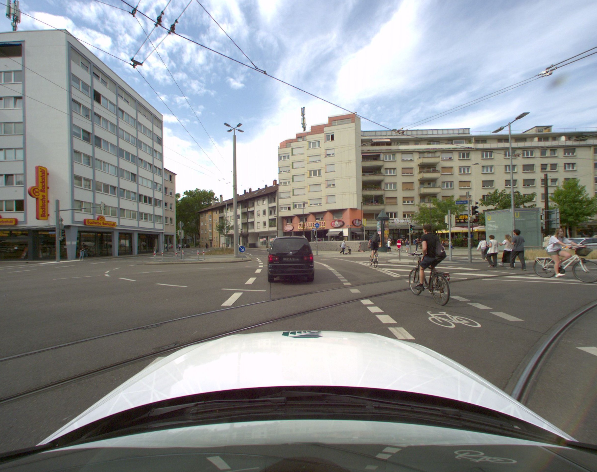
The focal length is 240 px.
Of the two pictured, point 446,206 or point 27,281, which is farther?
point 446,206

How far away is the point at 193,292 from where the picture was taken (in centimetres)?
735

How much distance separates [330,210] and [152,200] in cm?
3080

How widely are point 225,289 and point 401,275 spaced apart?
7.09m

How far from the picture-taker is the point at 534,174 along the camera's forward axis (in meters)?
45.1

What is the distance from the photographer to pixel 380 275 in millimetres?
10047

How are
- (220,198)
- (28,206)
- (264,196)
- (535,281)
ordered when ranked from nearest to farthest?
(535,281)
(28,206)
(264,196)
(220,198)

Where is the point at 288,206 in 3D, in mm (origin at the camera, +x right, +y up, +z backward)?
(-2231, 6233, -52352)

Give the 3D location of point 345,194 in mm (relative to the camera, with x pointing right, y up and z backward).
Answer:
(8181, 7120, -42249)

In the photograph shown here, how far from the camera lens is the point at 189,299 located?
6.49 meters

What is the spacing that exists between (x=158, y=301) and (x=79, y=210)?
30.7 meters

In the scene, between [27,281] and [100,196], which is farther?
[100,196]

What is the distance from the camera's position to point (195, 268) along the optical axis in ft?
48.0

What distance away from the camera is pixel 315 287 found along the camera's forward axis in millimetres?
7827

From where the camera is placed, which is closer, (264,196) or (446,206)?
(446,206)

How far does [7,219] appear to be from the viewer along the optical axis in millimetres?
26130

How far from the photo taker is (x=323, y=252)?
106ft

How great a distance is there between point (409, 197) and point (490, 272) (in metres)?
38.4

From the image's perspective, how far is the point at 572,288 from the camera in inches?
269

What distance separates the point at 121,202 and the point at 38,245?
32.2ft

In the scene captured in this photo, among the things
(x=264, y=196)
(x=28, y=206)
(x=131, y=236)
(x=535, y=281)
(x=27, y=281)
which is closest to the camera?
(x=535, y=281)

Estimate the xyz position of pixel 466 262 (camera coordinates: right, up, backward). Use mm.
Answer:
(10221, -1613, -14571)

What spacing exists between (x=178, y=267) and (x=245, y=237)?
50.9 metres
